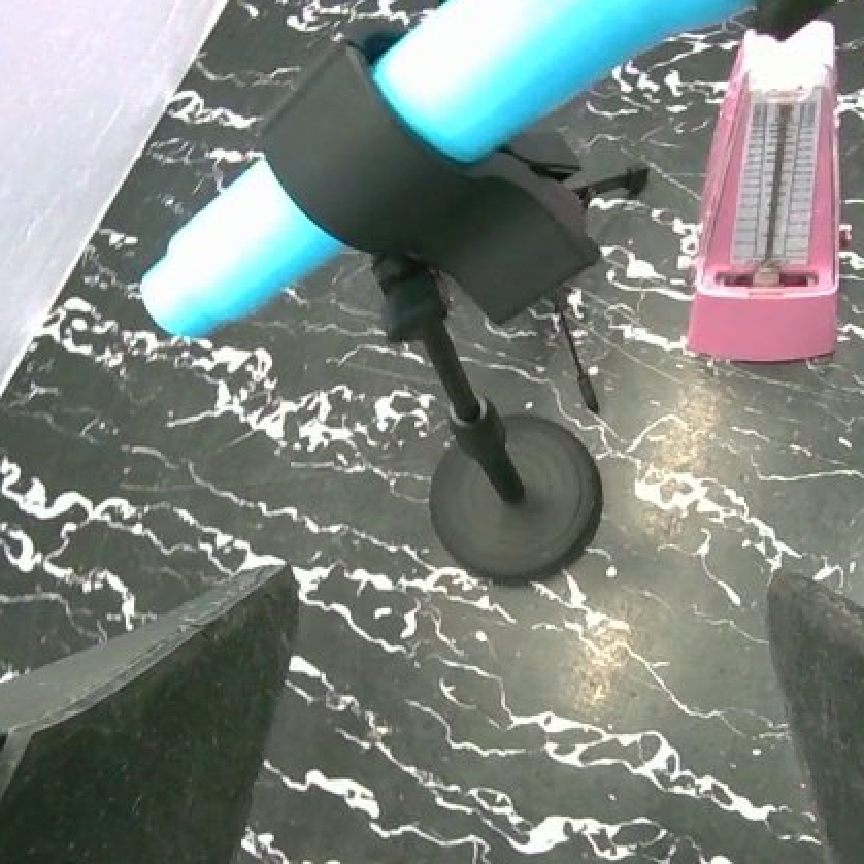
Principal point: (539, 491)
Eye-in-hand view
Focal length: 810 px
If the camera's axes are x right, y down, z forward, what are the coordinates of the blue microphone relative to the camera, in mm?
(-9, -100, 184)
